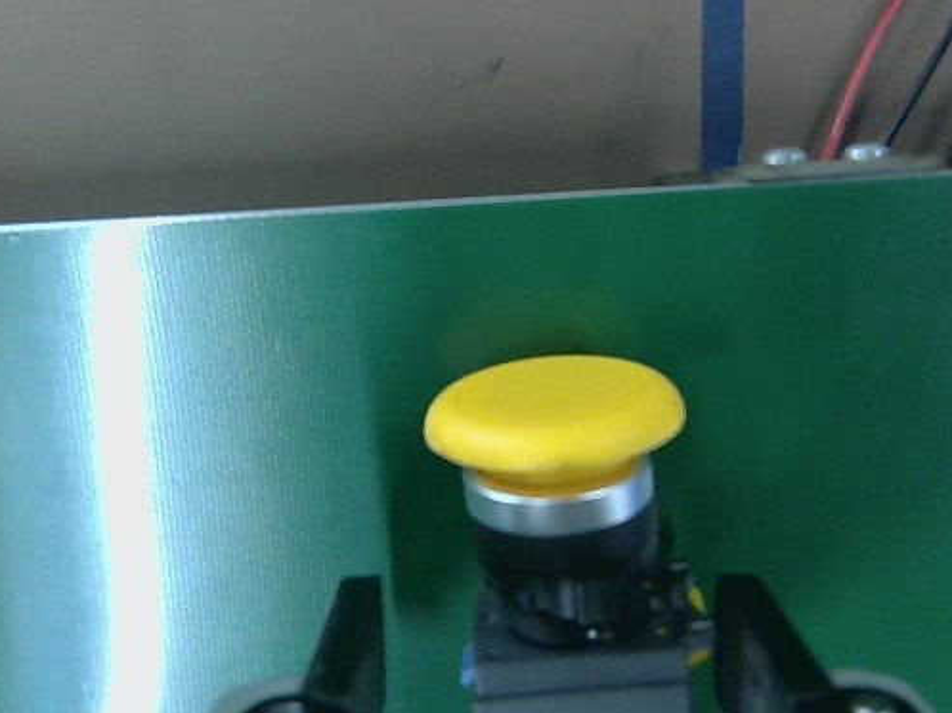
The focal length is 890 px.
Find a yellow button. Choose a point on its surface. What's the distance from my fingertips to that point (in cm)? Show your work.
Where the fingertips would meet: at (547, 622), depth: about 16.0 cm
Yellow button: at (547, 425), depth: about 13.7 cm
Ahead = object depth - fingertip depth = 13.7 - 16.0 = -2.3 cm
Right of the fingertips: about -0.2 cm
Down from the fingertips: about -3.9 cm
Straight-line distance = sqrt(ahead^2 + right^2 + down^2) = sqrt((-2.3)^2 + (-0.2)^2 + (-3.9)^2) = 4.5 cm
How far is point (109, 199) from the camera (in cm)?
22.4
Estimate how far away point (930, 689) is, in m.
0.16
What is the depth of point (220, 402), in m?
0.16
